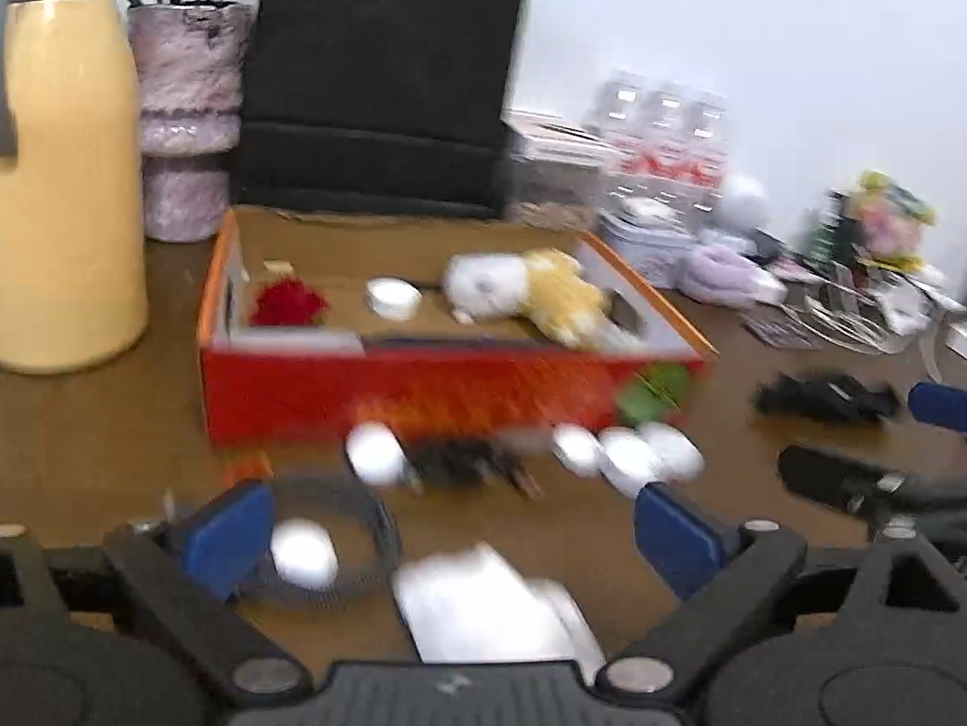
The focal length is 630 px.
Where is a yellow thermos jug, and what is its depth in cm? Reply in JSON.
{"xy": [49, 156], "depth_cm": 31.1}
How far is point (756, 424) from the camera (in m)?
0.461
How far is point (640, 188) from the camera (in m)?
0.706
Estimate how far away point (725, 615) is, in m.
0.070
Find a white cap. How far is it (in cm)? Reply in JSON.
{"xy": [376, 456], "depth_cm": 34.4}
